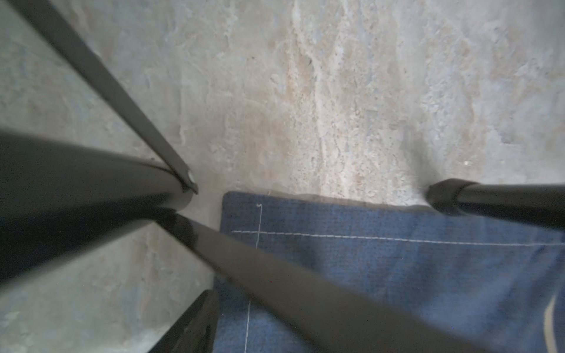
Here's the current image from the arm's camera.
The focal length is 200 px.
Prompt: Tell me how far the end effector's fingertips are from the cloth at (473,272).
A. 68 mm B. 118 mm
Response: B

